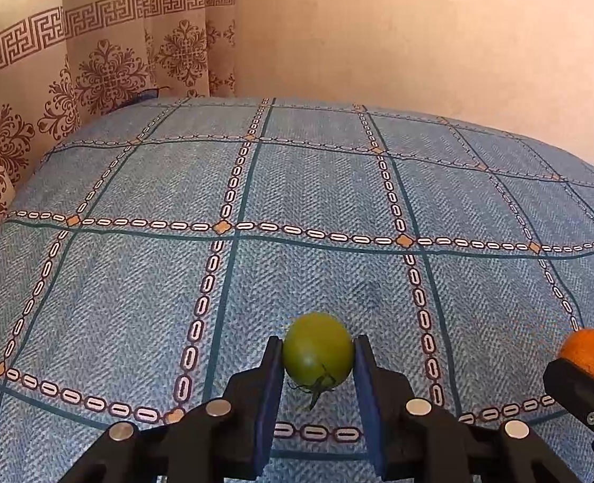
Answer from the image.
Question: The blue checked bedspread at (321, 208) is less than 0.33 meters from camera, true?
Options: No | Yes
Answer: Yes

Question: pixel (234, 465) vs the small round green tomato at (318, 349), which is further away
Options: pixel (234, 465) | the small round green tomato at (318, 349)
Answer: the small round green tomato at (318, 349)

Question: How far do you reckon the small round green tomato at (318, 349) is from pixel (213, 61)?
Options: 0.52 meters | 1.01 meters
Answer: 1.01 meters

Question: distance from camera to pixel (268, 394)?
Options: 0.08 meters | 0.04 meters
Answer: 0.08 meters

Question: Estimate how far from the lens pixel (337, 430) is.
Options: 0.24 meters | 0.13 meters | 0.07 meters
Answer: 0.13 meters

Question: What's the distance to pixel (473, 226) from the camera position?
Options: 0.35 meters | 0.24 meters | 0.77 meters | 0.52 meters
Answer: 0.24 meters

